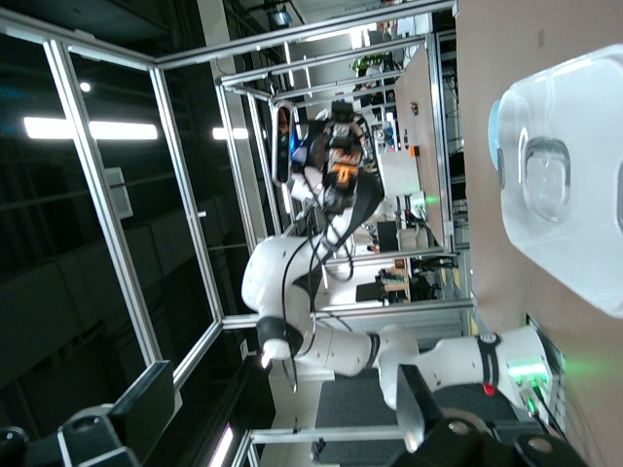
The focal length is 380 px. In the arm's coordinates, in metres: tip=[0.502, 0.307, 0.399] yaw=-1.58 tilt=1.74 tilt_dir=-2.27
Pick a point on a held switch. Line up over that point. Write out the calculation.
Held switch: at (340, 163)
Where the gripper would land: right of the image
Error right in the image ≈ 0.225 m, ignoring height (the point only appears left of the landing spot because of the viewpoint)
Error up in the image ≈ -0.326 m
Image right, in the arm's axes = (cos(yaw), sin(yaw)) = (cos(-1.58), sin(-1.58)) = (-0.009, -1.000)
Image up, in the arm's axes = (-sin(yaw), cos(yaw)) = (1.000, -0.009)
Move = error right × image right + error up × image up = 0.225 × (-0.009, -1.000) + (-0.326) × (1.000, -0.009) = (-0.328, -0.222) m
Target = tip + move = (0.502, 0.307) + (-0.328, -0.222) = (0.174, 0.085) m
Length of the move = √((-0.328)² + (-0.222)²) = 0.396 m
Lined up before the move (within 0.02 m)? 0.396 ≥ 0.02, so no
